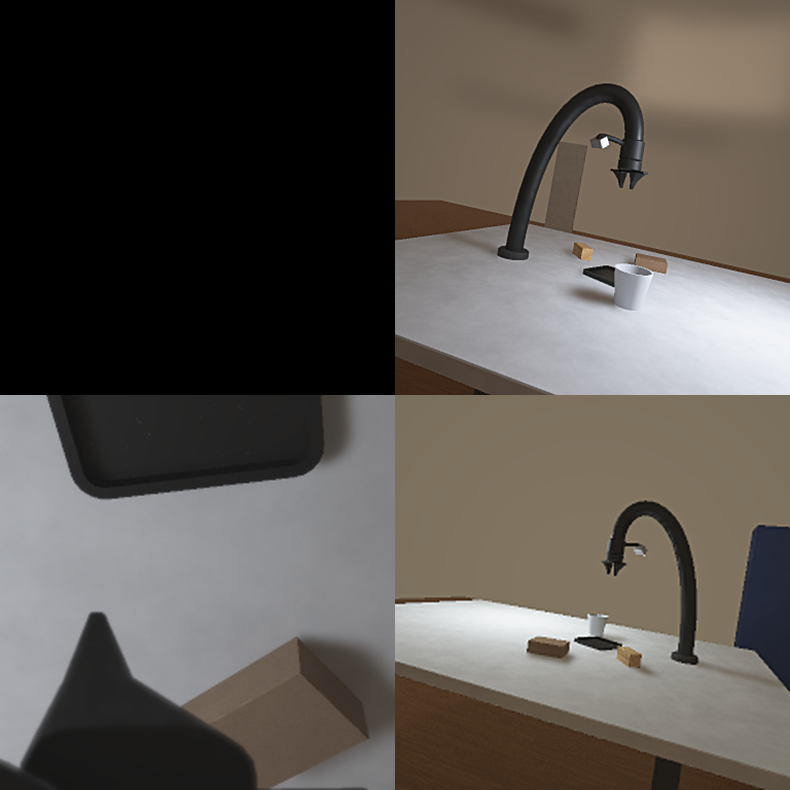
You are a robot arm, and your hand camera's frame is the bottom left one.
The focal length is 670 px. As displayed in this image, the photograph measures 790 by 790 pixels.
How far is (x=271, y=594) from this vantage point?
423 millimetres

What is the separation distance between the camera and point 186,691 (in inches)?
18.80

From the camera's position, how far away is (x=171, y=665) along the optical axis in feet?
1.52

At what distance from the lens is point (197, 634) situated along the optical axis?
1.464ft

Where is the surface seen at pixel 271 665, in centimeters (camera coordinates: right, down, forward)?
(4.9, 4.8, 43.9)

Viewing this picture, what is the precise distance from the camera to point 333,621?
433 millimetres

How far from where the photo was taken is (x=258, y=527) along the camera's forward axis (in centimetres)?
39.5

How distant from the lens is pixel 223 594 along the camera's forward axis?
16.75 inches

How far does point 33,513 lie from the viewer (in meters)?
0.40

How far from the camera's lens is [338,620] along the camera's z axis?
43.2 centimetres

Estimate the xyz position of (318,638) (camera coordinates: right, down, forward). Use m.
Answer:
(0.081, 0.031, 0.442)
